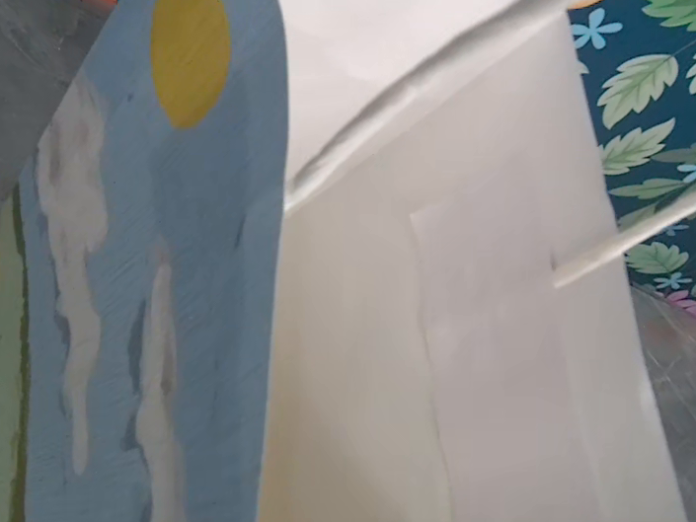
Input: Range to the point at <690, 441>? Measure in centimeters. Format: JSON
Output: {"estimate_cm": 68.1}
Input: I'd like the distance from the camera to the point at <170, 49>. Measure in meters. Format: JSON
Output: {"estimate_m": 0.139}
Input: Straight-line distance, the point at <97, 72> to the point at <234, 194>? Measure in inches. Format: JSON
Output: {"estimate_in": 3.2}
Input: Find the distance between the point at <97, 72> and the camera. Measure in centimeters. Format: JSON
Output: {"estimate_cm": 16.6}
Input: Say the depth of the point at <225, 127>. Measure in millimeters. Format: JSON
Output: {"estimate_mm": 119}
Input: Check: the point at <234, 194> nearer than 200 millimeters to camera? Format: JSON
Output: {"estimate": true}
